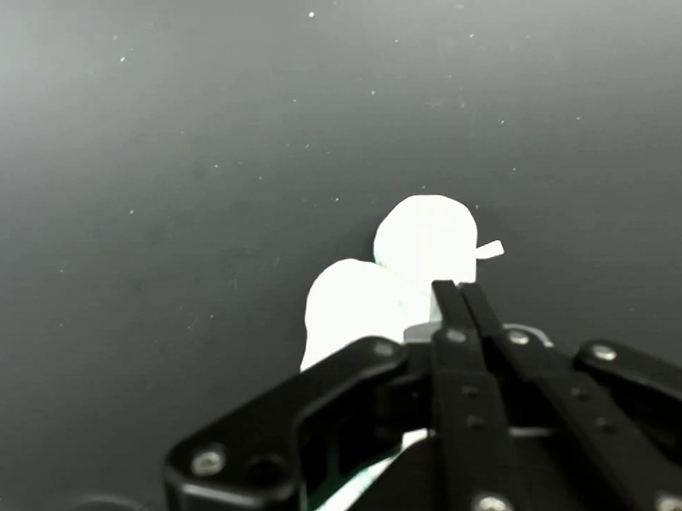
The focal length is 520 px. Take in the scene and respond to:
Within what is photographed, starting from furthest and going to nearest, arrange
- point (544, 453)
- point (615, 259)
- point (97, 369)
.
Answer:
point (97, 369) → point (615, 259) → point (544, 453)

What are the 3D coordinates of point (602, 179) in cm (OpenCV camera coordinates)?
(17.7, -5.1, 34.6)

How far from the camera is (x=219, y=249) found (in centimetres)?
36.0

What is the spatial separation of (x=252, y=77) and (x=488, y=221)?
7.16 inches

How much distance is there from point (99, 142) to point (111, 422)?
0.665ft

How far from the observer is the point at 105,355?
0.379 m

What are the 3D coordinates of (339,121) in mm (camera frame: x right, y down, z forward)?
(-1, -87, 339)

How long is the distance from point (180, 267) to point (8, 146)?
0.131 meters

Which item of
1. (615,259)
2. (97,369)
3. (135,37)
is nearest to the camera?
(135,37)

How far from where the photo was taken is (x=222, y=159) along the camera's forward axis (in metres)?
0.346

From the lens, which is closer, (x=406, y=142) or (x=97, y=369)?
(x=406, y=142)

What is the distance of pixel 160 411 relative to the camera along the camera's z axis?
15.32 inches

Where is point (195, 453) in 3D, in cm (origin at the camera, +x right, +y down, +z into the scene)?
(-2.4, 3.3, 8.8)

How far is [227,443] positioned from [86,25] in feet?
1.068

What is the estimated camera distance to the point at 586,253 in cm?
35.8

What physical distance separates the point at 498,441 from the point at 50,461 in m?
0.418

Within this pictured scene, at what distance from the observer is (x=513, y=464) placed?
0.248ft

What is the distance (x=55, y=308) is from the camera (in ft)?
1.219

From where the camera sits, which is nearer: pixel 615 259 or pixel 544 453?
pixel 544 453

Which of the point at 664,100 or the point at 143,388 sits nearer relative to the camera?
the point at 664,100

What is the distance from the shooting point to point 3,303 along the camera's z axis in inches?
14.61

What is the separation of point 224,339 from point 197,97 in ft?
0.543

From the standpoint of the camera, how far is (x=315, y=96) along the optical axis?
13.23 inches
